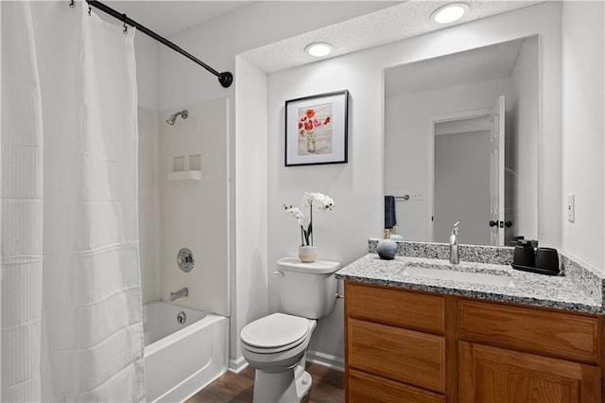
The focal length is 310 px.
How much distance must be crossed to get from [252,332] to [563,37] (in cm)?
221

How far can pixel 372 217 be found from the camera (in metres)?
2.03

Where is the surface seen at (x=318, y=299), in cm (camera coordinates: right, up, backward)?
(10, -62, -194)

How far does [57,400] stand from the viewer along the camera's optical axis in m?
1.13

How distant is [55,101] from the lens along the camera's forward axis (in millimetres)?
1150

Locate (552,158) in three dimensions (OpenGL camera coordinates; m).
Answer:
(1.29, 0.22, -1.57)

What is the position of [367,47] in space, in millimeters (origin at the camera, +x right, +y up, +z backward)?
(433, 1028, -2043)

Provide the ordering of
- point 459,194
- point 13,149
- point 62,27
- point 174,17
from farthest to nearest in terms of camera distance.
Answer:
1. point 174,17
2. point 459,194
3. point 62,27
4. point 13,149

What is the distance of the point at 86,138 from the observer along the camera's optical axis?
3.87 ft

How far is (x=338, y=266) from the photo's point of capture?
2027 millimetres

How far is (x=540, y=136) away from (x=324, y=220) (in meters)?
1.32

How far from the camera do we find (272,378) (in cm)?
167

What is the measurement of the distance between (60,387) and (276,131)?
1886 millimetres

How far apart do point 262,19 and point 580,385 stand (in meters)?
2.44

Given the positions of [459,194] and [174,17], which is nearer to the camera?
[459,194]

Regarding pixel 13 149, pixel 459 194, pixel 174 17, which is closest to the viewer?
pixel 13 149

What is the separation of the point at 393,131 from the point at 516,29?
807 millimetres

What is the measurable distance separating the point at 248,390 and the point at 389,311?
3.70 feet

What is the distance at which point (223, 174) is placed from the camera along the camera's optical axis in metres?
2.17

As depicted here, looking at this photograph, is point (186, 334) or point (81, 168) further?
point (186, 334)

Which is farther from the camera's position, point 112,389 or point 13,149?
point 112,389

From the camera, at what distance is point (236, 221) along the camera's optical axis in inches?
83.9

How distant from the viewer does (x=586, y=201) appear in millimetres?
1233
